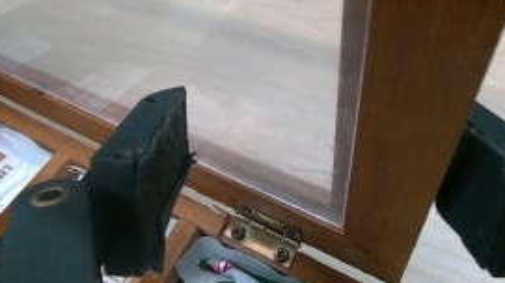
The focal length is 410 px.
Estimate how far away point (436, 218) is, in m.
0.179
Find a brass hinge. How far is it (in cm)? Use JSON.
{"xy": [256, 231], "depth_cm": 13.2}
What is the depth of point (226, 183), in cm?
12.6
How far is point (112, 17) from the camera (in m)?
0.099
